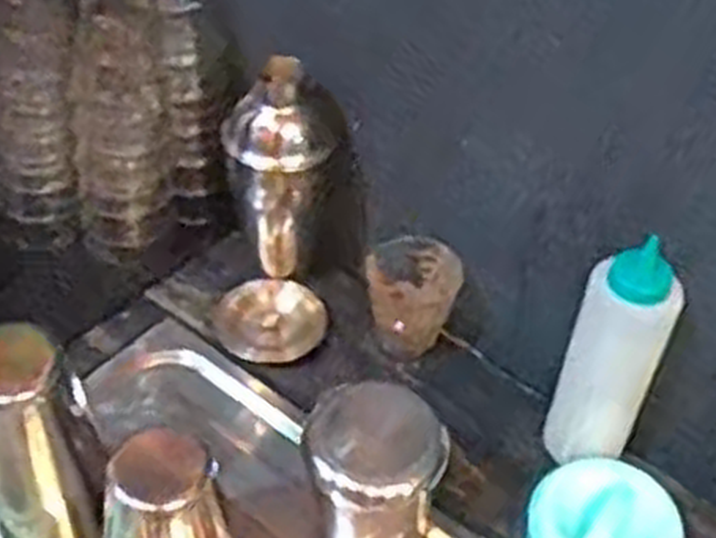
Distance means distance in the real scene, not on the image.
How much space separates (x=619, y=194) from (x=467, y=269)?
0.171 meters

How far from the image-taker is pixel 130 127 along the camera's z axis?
0.790 metres

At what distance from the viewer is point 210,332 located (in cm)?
85.2

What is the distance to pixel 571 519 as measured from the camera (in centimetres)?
70.1

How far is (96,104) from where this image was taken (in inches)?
30.79

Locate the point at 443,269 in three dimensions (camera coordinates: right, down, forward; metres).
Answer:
(0.067, 0.000, 0.805)

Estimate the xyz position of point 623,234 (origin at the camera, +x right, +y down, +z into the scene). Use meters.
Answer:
(0.177, -0.023, 0.690)

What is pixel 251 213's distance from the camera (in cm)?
84.1

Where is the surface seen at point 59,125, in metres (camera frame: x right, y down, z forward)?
(-0.228, -0.109, 0.819)

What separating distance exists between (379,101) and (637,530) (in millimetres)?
383

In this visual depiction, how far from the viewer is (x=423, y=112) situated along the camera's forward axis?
31.81 inches

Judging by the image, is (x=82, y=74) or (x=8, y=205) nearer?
(x=82, y=74)

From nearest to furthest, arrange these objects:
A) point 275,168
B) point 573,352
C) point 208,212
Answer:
point 573,352
point 275,168
point 208,212

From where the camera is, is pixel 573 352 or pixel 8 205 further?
pixel 8 205

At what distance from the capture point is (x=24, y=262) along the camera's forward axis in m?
0.882

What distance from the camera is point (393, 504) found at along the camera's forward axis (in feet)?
2.077

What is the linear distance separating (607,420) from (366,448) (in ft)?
0.647

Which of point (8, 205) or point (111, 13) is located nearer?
point (111, 13)

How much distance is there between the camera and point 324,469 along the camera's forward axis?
64.9cm

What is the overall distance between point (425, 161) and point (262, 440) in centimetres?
33.9

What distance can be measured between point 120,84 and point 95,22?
0.049m

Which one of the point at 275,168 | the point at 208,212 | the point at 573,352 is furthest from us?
the point at 208,212

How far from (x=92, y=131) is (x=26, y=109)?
5.1cm
